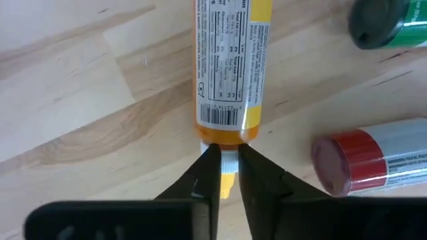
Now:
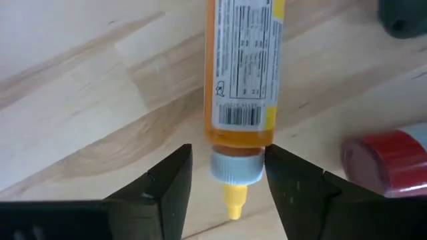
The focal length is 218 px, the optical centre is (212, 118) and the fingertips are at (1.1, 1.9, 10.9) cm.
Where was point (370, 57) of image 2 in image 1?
[341, 63]
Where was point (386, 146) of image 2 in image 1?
[349, 143]
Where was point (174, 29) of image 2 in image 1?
[165, 22]
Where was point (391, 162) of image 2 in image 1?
[352, 157]
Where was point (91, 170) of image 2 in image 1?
[72, 157]
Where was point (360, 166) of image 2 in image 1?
[326, 160]
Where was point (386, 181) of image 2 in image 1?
[347, 173]
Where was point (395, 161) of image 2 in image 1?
[355, 156]
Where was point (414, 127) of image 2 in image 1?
[374, 127]
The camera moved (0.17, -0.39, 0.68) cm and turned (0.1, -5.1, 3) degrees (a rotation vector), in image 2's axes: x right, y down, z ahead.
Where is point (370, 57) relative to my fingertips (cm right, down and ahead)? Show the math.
In image 1: (341, 63)
Lens distortion: small
With the camera's turn undone = (341, 63) rotated by (-0.1, 5.1, -3) degrees = (365, 53)
Shift in x = 365 - 370 = -5 px, too small to triangulate
Depth ~ 11.5 cm
Right of the camera ~ 8.5 cm
Down from the camera ~ -3.3 cm
From the fingertips = (right, down, depth) - fingertips = (8.5, -3.3, 11.5) - (1.1, 1.9, 10.9) = (7.4, -5.2, 0.6) cm
Between the fingers? no
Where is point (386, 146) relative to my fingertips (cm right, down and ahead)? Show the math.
In image 1: (349, 143)
Lens distortion: small
With the camera's turn undone = (349, 143) rotated by (-0.1, 5.1, -3) degrees = (379, 137)
Shift in y = 137 - 146 = -9 px, too small to triangulate
Depth ~ 9.7 cm
Right of the camera = (x - centre x) * depth / focal length = (386 - 212) * 9.7 / 218 = 7.7 cm
Down from the camera = (y - centre y) * depth / focal length = (146 - 118) * 9.7 / 218 = 1.2 cm
From the fingertips = (right, down, depth) - fingertips = (7.7, 1.2, 9.7) - (1.1, 1.9, 10.9) = (6.6, -0.7, -1.2) cm
Between the fingers? no
